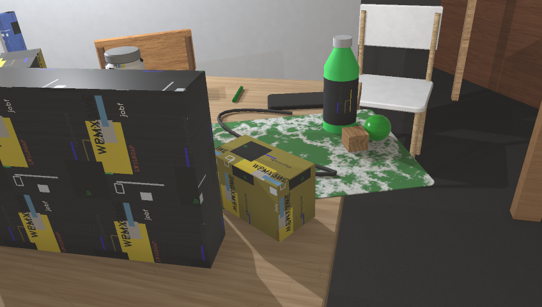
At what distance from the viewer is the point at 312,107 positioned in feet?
2.646

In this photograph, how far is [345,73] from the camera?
655mm

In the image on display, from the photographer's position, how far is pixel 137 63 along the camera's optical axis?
675 mm

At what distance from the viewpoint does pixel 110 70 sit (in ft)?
1.337

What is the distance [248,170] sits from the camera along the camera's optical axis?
0.468m

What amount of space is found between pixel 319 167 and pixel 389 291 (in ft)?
3.886

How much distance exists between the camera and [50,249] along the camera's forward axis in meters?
0.475

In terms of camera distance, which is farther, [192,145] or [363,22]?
[363,22]

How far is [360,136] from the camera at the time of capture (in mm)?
640

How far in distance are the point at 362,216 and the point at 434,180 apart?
537 mm

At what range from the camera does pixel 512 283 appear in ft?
5.287

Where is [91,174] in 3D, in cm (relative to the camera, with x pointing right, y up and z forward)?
(-17.6, -2.1, 40.9)

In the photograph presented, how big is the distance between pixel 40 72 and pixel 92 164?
0.106m

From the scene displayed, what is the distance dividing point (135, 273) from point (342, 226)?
5.239 feet

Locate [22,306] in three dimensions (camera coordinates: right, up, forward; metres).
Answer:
(-0.246, -0.151, 0.411)

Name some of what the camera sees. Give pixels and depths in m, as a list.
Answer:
- box (266, 186): 0.450 m
- phone (295, 101): 0.824 m
- ball (378, 127): 0.650 m
- bottle (340, 86): 0.666 m

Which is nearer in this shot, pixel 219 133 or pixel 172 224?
pixel 172 224

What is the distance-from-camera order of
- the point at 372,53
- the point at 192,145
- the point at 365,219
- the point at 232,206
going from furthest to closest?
the point at 372,53, the point at 365,219, the point at 232,206, the point at 192,145
